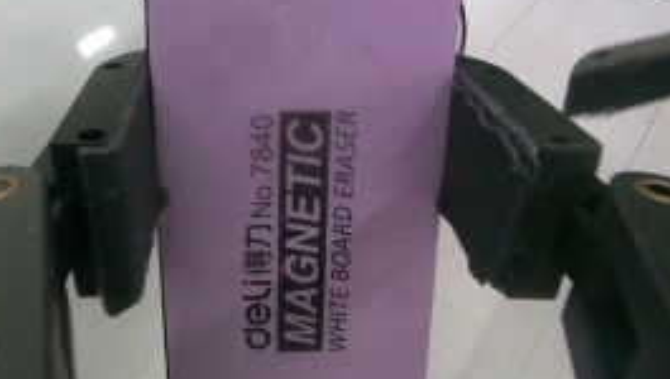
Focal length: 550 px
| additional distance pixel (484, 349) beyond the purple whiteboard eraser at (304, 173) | 5.4 inches |
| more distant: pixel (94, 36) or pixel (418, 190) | pixel (94, 36) |
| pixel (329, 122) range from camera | 3.7 inches |
